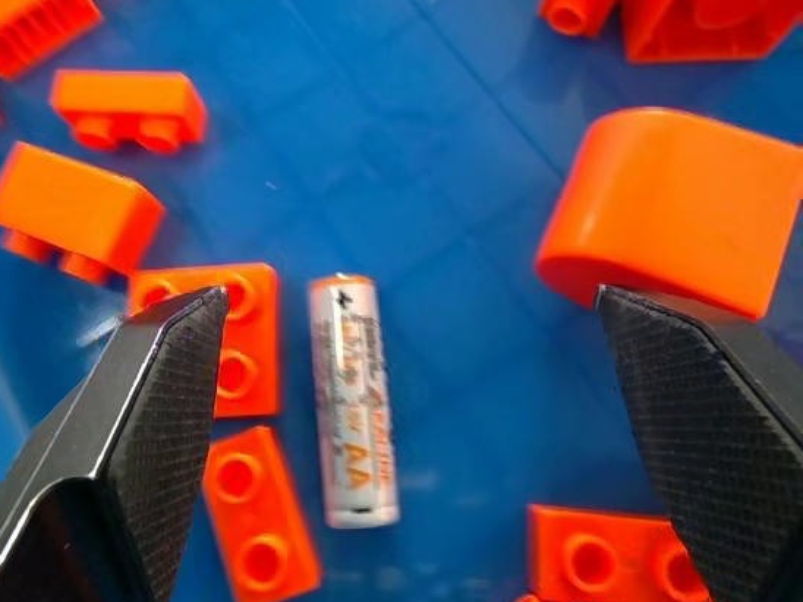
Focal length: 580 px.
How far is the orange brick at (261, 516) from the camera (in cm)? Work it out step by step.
Real size ≈ 1.7 cm
Endpoints: (214, 532), (298, 505)
Size in pixels = √((298 − 214)² + (532 − 505)²) = 88 px
Depth = focal length × real size ÷ size in pixels = 580 × 1.7 ÷ 88 = 11.2 cm
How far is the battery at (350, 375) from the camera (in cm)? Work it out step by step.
Real size ≈ 5.1 cm
Endpoints: (342, 274), (363, 526)
Size in pixels = √((363 − 342)² + (526 − 274)²) = 253 px
Depth = focal length × real size ÷ size in pixels = 580 × 5.1 ÷ 253 = 11.7 cm
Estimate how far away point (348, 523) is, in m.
0.11
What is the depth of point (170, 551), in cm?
7.0
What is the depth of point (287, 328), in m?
0.13
